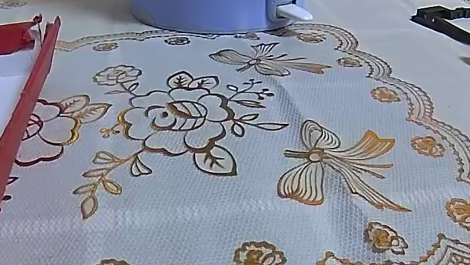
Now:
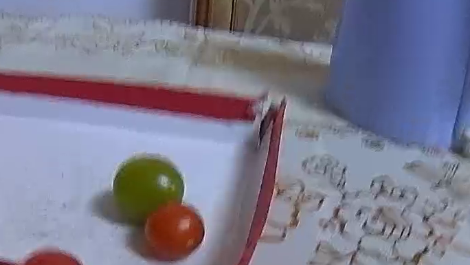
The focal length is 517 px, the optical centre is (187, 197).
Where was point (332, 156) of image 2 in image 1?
[127, 63]
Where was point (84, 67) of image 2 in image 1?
out of view
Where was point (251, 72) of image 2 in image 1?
[62, 2]
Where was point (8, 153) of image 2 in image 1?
out of view
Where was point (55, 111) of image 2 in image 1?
out of view
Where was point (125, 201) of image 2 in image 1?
out of view
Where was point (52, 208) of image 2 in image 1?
out of view
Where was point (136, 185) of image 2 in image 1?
out of view
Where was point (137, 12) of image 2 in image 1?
out of view
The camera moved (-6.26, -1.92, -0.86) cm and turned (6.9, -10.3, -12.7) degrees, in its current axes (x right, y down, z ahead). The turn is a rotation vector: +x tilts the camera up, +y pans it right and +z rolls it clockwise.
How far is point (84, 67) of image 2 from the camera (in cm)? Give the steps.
Same point in image 1: out of view, so can't triangulate
Estimated depth ≈ 47.5 cm
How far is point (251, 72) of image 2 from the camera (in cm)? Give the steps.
Same point in image 1: (62, 2)
Lens distortion: too large to triangulate
Estimated depth ≈ 49.4 cm
